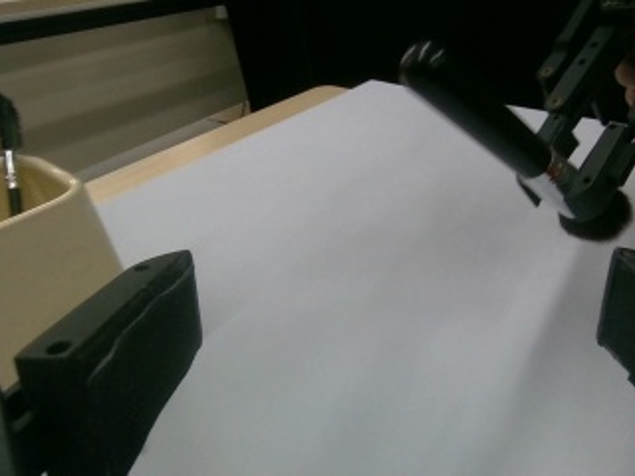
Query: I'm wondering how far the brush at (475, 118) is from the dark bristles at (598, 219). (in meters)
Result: The segment joining the dark bristles at (598, 219) and the brush at (475, 118) has a length of 0.094 m.
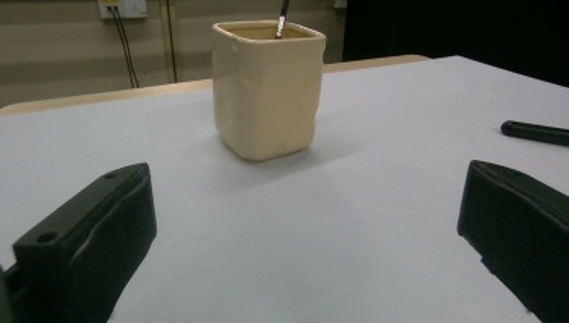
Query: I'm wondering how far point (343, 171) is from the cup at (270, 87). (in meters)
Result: The segment joining the cup at (270, 87) and point (343, 171) has a length of 0.103 m.
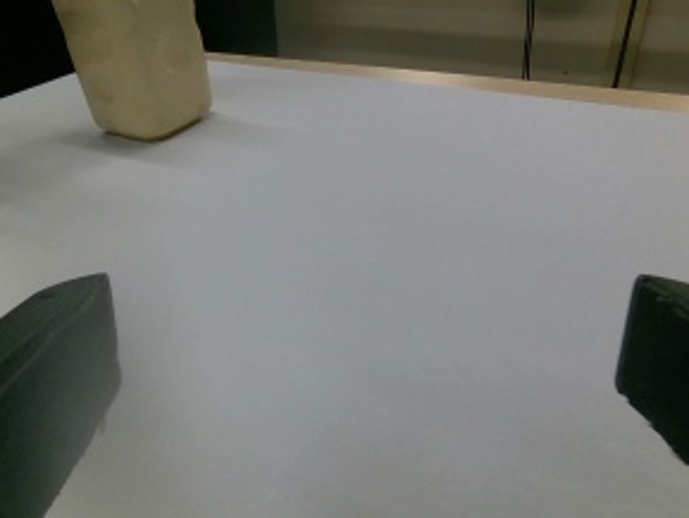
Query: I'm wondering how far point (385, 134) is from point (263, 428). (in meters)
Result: The segment joining point (263, 428) and point (385, 134) has a length of 0.255 m.
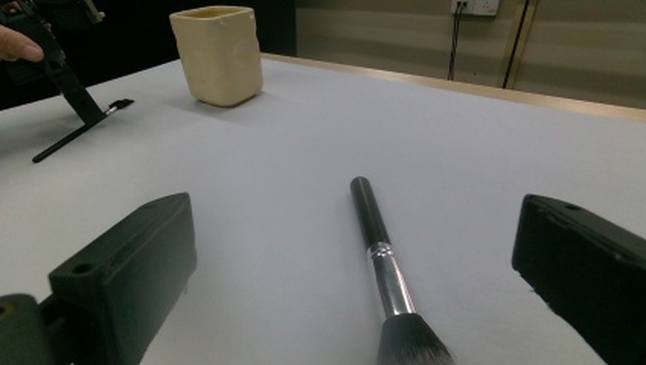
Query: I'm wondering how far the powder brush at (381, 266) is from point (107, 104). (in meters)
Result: The segment joining point (107, 104) and the powder brush at (381, 266) has a length of 0.460 m.
